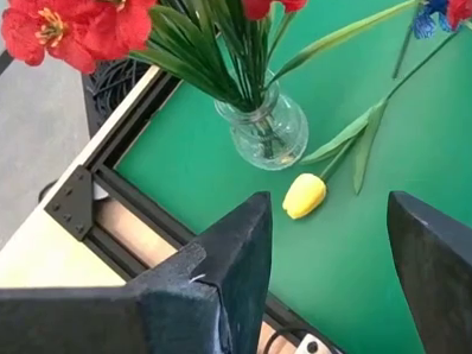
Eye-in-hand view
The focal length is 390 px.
lens-to-small yellow tulip bud distance	0.361 m
side shift to align with the small yellow tulip bud	0.003 m left
